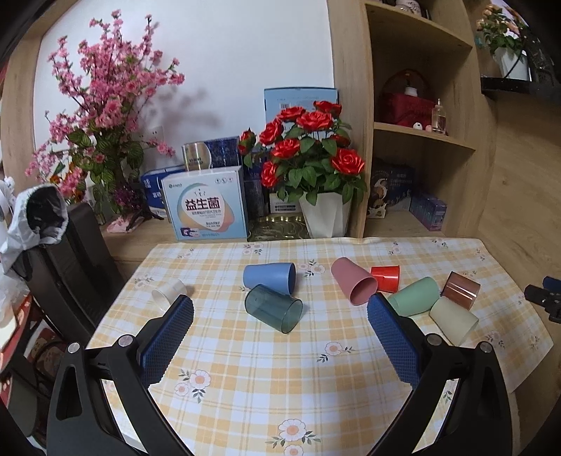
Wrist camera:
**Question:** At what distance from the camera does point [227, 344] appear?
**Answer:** 14.1 in from the camera.

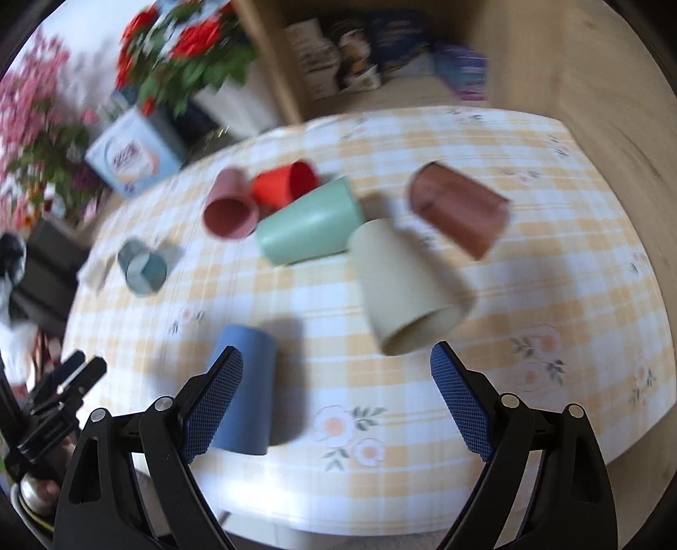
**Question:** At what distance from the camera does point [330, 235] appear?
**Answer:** 9.6 in from the camera.

